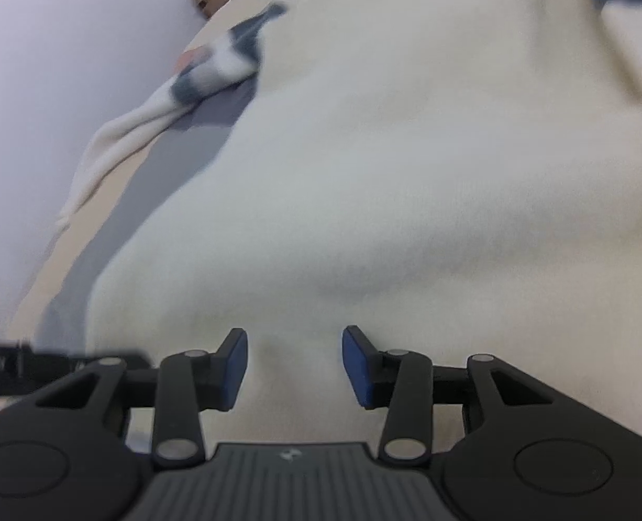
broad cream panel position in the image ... (391, 156)
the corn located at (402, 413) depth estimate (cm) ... can't see any corn
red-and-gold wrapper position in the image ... not in this picture
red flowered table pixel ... no red flowered table in view
